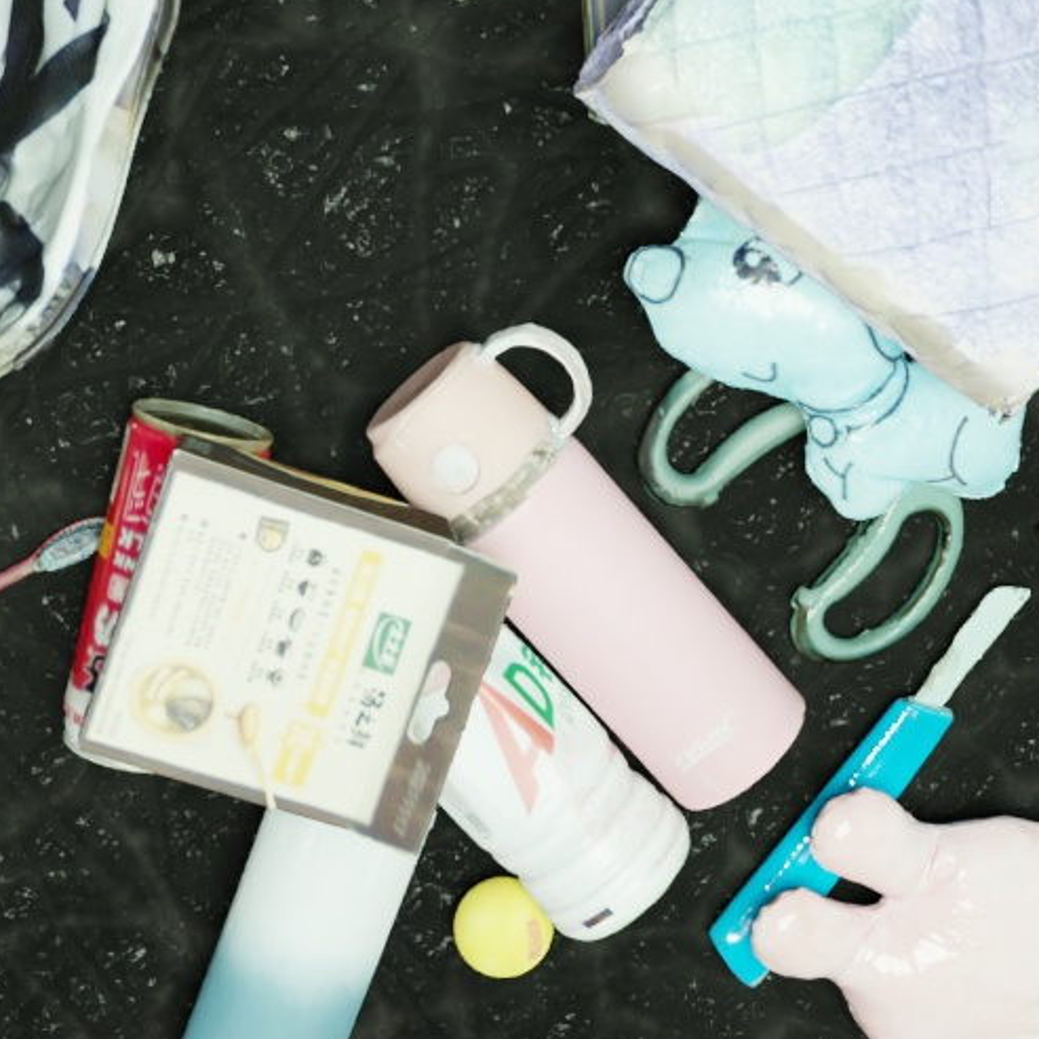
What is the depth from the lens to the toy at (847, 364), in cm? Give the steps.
Opposite edges: (630, 253), (996, 495)
Real size parallel to the image plane ≈ 16.5 cm
Size in the image = √((996 - 630)² + (495 - 253)²) = 439 px
Focal length ≈ 1930 px
Distance from the camera = focal length · real size / size in the image = 1930 · 16.5 / 439 = 72.5 cm
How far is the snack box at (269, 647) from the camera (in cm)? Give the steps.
Opposite edges: (127, 591), (471, 708)
Real size parallel to the image plane ≈ 12.8 cm
Size in the image = √((471 - 127)² + (708 - 591)²) = 363 px
Distance from the camera = focal length · real size / size in the image = 1930 · 12.8 / 363 = 68.1 cm
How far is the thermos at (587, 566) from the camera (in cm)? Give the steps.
Opposite edges: (428, 361), (777, 765)
Real size parallel to the image plane ≈ 20.5 cm
Size in the image = √((777 - 428)² + (765 - 361)²) = 534 px
Distance from the camera = focal length · real size / size in the image = 1930 · 20.5 / 534 = 74.1 cm
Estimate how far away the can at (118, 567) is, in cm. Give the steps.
Opposite edges: (207, 407), (89, 758)
Real size parallel to the image plane ≈ 14.0 cm
Size in the image = √((207 - 89)² + (758 - 407)²) = 370 px
Distance from the camera = focal length · real size / size in the image = 1930 · 14.0 / 370 = 73.0 cm
